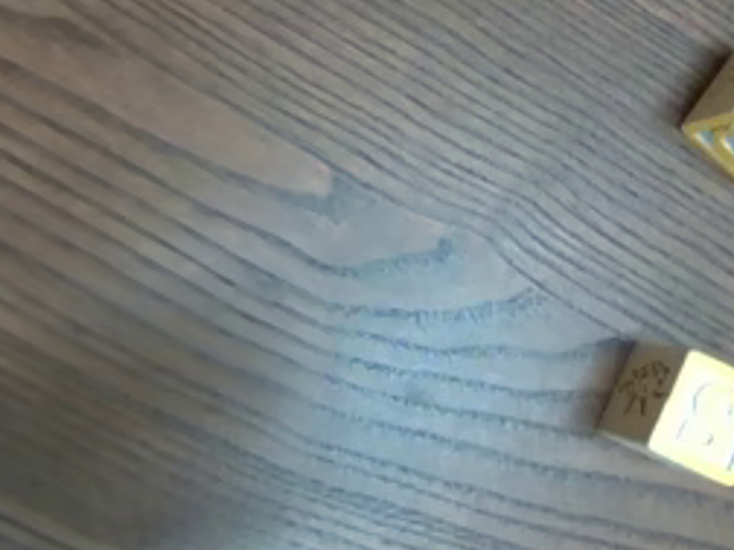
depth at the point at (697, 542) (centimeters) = 29.8
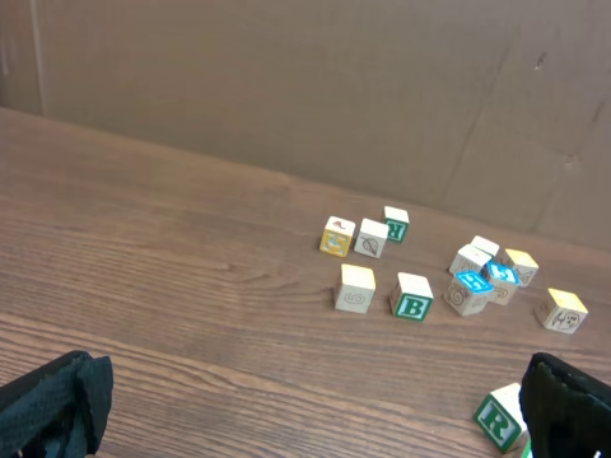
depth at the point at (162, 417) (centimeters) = 25.8
